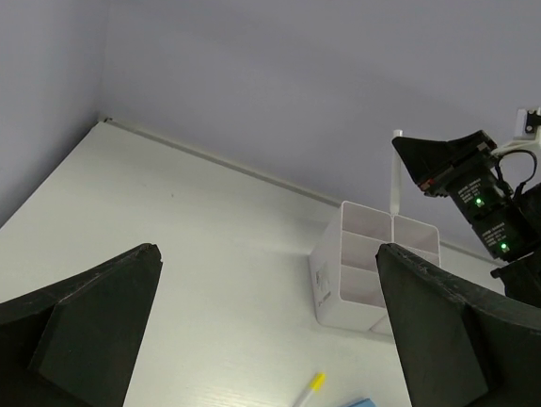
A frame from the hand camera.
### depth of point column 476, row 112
27.1 inches.

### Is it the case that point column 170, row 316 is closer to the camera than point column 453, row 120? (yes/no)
Yes.

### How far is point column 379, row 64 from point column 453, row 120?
7.5 inches.

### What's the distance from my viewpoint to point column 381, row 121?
28.2 inches.

